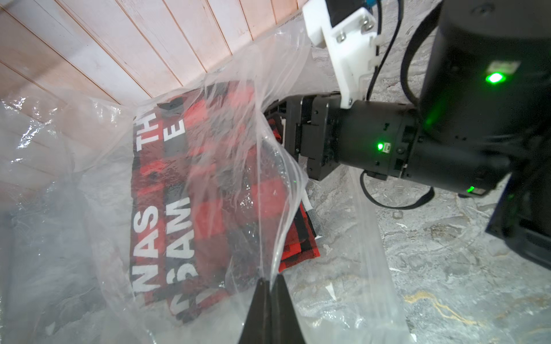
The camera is 29.1 cm above the table.
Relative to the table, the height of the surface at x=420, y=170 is 14.9 cm.
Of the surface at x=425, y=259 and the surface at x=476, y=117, the surface at x=425, y=259 is lower.
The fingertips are 18.7 cm off the table.
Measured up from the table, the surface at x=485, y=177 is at 16.1 cm.
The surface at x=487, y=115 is 20.0 cm above the table.
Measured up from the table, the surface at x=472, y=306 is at 0.0 cm.
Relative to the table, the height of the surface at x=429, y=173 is 15.0 cm.
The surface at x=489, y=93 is 20.9 cm above the table.
